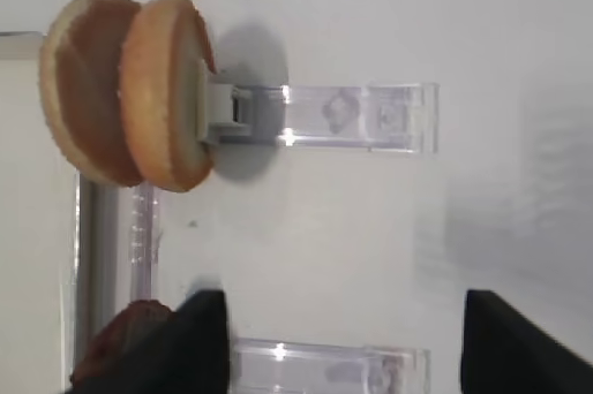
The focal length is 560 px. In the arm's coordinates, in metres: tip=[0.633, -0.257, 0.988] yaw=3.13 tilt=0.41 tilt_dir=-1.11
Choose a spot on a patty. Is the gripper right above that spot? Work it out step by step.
Patty: at (118, 339)
Where the gripper would land: (408, 251)
Offset right in the image ≈ -0.127 m
Offset up in the image ≈ -0.037 m
Image right, in the arm's axes = (cos(yaw), sin(yaw)) = (cos(3.13), sin(3.13)) = (-1.000, 0.012)
Image up, in the arm's axes = (-sin(yaw), cos(yaw)) = (-0.012, -1.000)
Move = offset right * image right + offset up * image up = -0.127 * (-1.000, 0.012) + (-0.037) * (-0.012, -1.000) = (0.127, 0.035) m
Target = tip + move = (0.633, -0.257) + (0.127, 0.035) = (0.760, -0.222) m
Distance to move = sqrt(0.127^2 + 0.035^2) = 0.132 m
Lined up (within 0.02 m)? 0.132 >= 0.02, so no
